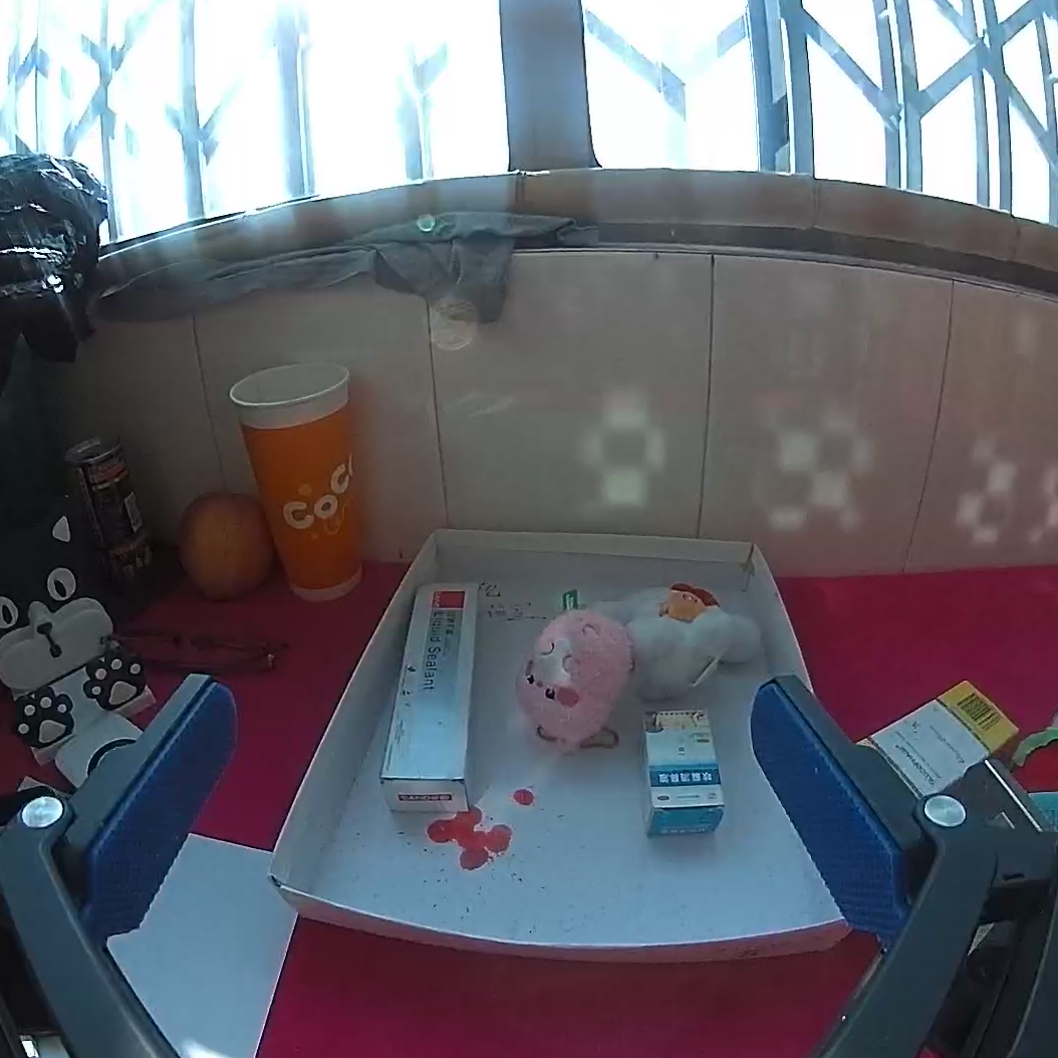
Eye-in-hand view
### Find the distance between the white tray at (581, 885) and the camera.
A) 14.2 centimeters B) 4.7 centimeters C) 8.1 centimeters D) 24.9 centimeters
D)

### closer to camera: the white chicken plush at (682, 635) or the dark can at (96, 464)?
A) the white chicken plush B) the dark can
A)

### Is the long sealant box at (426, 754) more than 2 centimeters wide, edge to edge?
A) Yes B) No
A)

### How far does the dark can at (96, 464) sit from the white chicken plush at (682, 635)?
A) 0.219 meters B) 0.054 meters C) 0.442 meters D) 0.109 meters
C)

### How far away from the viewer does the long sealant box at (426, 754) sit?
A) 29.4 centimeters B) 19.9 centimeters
A)

